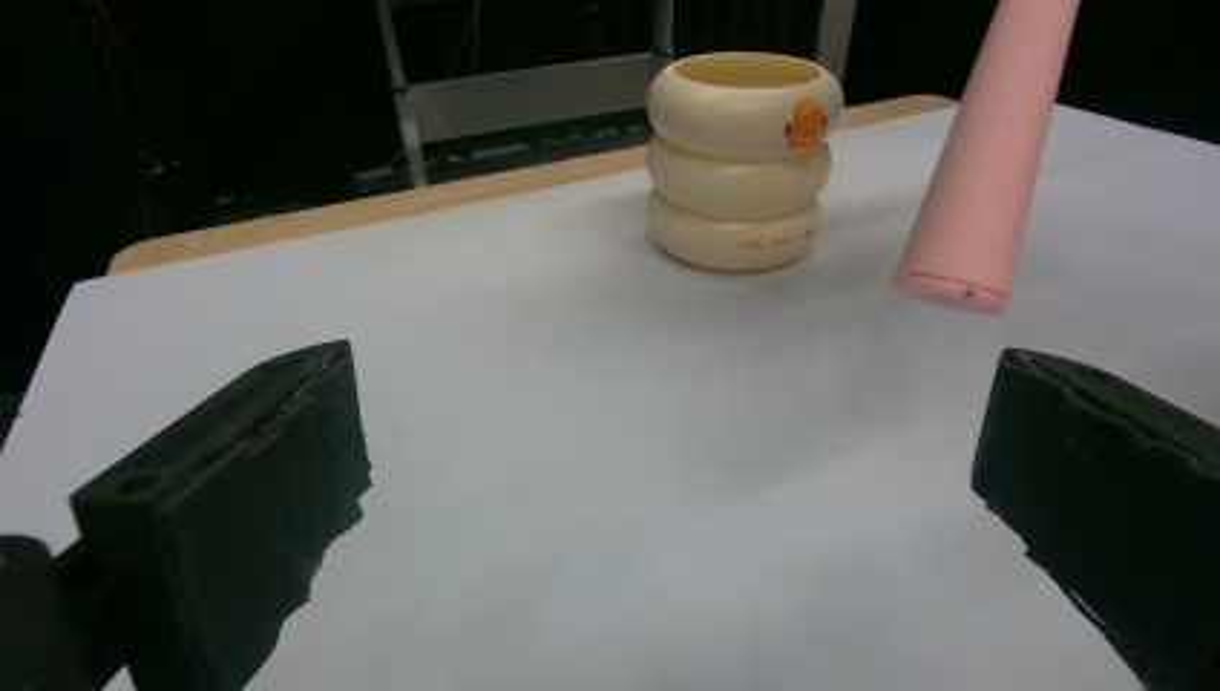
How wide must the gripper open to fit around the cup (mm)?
~97 mm
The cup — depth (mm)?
~301 mm
